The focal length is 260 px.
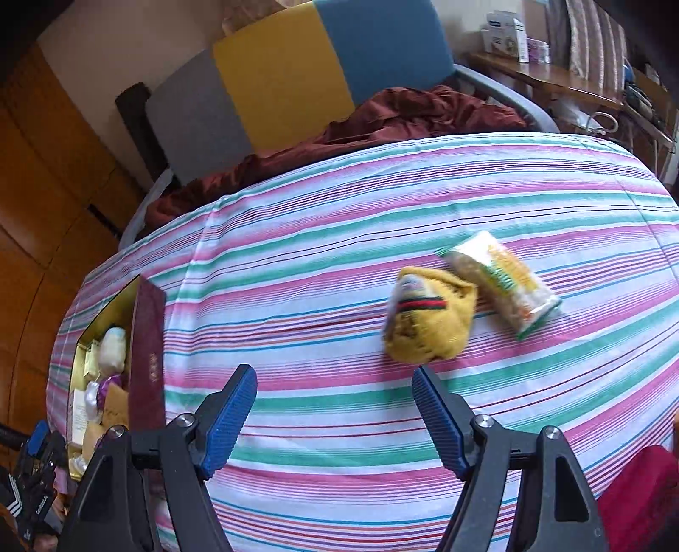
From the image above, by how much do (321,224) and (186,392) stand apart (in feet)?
0.791

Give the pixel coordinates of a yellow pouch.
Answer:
(429, 316)

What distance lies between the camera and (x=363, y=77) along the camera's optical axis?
592 millimetres

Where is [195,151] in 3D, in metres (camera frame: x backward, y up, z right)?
(-0.781, 0.551, -0.525)

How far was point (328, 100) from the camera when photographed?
0.659 m

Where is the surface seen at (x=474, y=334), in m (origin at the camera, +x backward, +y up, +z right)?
(-0.181, -0.030, 0.110)

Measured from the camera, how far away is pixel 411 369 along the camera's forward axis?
184 mm

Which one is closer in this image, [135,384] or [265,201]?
[135,384]

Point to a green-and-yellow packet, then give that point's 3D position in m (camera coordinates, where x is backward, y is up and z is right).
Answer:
(505, 282), at (-0.169, 0.011, 0.132)

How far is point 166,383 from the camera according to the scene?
0.813ft

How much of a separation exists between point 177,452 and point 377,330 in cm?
17.4

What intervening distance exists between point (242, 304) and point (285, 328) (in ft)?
0.212

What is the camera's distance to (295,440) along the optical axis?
17.9cm

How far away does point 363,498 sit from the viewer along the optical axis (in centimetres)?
14.2

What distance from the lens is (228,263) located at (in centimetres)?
30.8

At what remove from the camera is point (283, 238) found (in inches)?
11.76

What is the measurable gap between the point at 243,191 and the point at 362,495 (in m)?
0.437

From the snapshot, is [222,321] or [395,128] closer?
[222,321]

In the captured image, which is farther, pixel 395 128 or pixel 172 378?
pixel 395 128

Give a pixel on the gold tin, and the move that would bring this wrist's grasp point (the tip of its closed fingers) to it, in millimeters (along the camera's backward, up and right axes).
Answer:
(147, 339), offset (-119, -15, -222)
